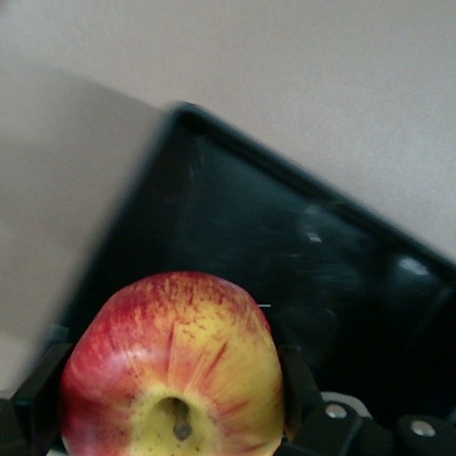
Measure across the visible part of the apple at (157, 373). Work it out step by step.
True span ≈ 6.9 cm
Opposite edges: (63, 373), (281, 373)
Apparent span = 281 - 63 = 218 px
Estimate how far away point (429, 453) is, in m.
0.093
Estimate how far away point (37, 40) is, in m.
0.349
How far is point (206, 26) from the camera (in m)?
0.355
